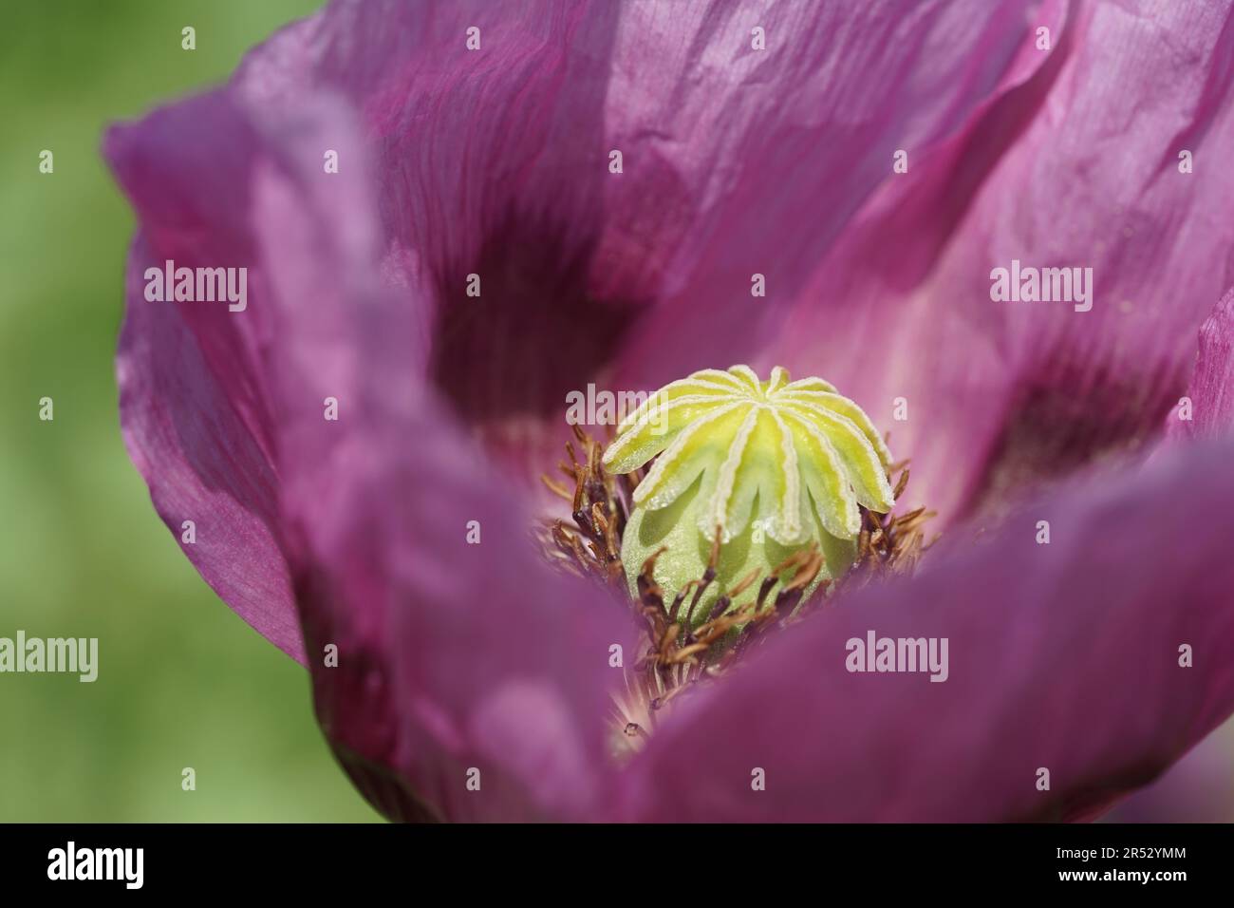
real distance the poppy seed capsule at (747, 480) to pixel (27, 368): 71 millimetres
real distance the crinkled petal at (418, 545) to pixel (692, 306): 63 millimetres
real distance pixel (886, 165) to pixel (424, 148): 35 millimetres
